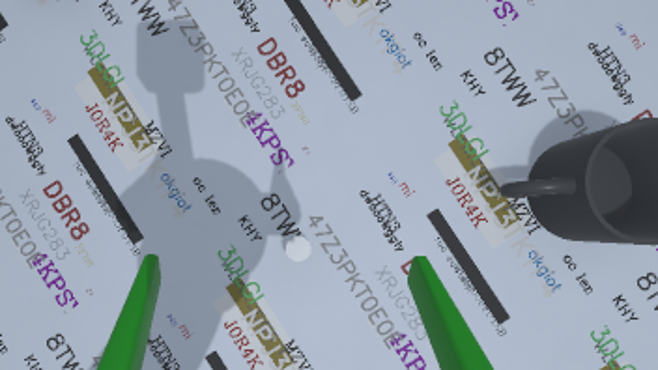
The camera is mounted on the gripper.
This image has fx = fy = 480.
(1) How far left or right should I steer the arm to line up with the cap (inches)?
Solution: 0.9 inches to the right.
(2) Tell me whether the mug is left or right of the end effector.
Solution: Right.
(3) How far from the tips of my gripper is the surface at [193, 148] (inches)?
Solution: 11.2 inches.
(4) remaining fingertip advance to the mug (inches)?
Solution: 8.5 inches.
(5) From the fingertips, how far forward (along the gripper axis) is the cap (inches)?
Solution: 7.4 inches.
